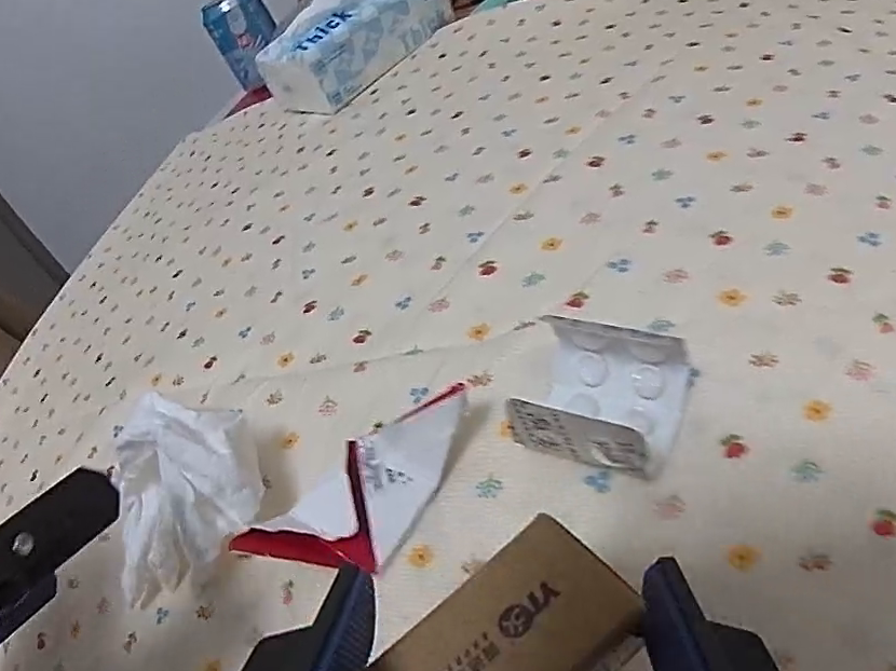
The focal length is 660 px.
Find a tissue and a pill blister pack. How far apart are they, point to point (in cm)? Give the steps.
Tissue: at (363, 22), depth ≈ 42.1 cm
Pill blister pack: at (621, 382), depth ≈ 19.2 cm
Offset across the image ≈ 30.7 cm
Depth offset = 42.1 − 19.2 = 22.9 cm
Distance = √(offset across the image² + depth offset²) = √(30.7² + 22.9²) = 38.3 cm
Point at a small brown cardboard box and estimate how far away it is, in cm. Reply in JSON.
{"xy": [525, 641], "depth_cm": 10.2}
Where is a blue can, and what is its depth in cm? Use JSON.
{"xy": [236, 22], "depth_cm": 54.0}
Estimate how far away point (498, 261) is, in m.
0.256
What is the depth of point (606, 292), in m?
0.224
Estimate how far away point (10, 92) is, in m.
1.074
